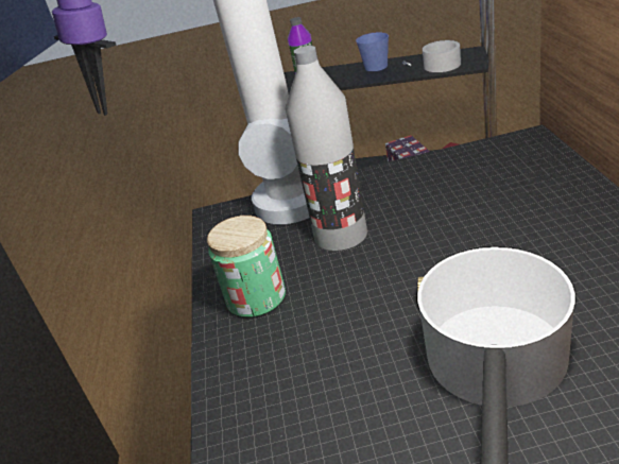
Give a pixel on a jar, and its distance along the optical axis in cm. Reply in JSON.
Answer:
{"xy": [246, 265], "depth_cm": 84.6}

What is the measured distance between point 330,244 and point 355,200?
8.4cm

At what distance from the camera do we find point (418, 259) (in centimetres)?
93.7

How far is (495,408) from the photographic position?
1.831 ft

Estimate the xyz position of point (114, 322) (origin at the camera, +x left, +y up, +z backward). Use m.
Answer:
(0.600, -0.277, -1.960)

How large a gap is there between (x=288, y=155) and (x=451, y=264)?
360 mm

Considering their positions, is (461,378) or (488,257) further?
(488,257)

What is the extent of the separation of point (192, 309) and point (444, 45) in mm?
1030

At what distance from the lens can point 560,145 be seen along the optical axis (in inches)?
44.62

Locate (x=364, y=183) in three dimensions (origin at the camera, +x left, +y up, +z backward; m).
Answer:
(-0.102, 0.090, -1.155)

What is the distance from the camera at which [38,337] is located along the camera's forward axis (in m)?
1.247

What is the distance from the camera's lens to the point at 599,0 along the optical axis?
91.8 centimetres

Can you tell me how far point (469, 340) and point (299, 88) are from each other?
1.330 feet

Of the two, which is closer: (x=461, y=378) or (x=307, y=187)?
(x=461, y=378)

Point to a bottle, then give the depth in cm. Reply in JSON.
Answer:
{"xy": [325, 155], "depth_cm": 90.3}

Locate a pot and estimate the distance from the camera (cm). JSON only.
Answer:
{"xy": [499, 314], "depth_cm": 80.5}

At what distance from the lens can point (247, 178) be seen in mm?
2580

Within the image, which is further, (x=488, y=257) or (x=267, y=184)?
(x=267, y=184)

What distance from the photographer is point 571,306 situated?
2.186 feet

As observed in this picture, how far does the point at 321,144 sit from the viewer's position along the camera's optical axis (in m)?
0.893
